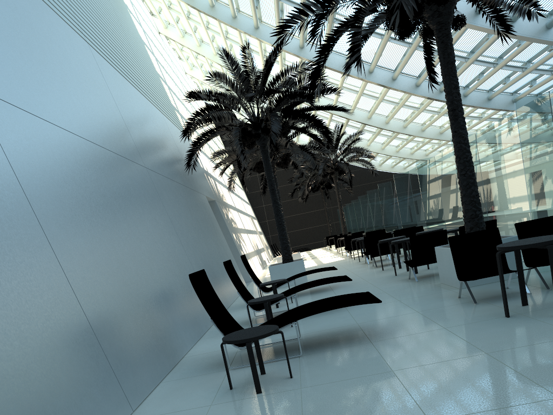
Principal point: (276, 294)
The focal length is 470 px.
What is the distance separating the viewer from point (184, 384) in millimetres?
5125

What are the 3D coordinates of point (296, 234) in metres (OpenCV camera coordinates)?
(1.59, -4.87, 37.97)

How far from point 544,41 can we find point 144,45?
12711 mm

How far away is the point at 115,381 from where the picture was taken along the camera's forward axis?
4410mm

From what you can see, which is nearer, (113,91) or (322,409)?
(322,409)

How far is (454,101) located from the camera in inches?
295

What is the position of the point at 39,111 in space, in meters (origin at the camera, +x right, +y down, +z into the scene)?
(-2.71, -2.10, 5.38)

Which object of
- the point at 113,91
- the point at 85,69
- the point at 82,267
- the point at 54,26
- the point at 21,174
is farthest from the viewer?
the point at 113,91

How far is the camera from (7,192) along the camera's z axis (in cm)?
402

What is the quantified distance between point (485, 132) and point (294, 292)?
204 inches

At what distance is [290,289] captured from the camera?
852 cm

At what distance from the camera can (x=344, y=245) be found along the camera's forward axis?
2498 centimetres

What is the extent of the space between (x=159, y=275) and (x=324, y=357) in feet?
10.5

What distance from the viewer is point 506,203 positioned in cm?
898

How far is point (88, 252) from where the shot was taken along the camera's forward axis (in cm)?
505

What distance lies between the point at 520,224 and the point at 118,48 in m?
10.3

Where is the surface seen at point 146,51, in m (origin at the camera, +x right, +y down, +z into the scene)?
(-4.57, -8.54, 16.49)

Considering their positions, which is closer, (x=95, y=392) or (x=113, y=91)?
(x=95, y=392)

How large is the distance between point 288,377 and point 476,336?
6.25ft

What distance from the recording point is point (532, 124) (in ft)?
23.0

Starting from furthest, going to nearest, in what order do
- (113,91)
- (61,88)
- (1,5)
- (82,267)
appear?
(113,91) > (61,88) > (1,5) > (82,267)

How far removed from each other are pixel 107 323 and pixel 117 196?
2.67 meters

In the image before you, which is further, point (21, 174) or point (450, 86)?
point (450, 86)
